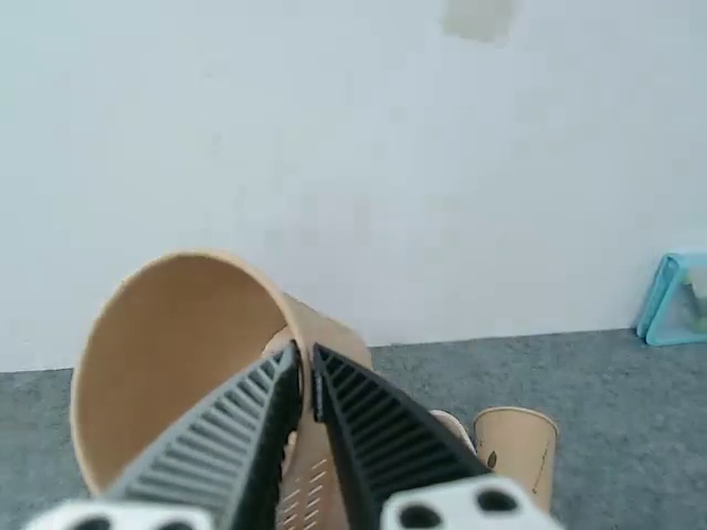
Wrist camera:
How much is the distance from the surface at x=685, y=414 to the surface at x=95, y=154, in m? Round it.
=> approx. 0.58 m
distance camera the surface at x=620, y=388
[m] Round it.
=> approx. 0.50 m
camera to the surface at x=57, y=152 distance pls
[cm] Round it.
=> approx. 38 cm
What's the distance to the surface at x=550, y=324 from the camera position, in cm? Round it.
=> approx. 58 cm
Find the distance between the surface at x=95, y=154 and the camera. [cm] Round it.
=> approx. 38 cm
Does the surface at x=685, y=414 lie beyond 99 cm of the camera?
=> no
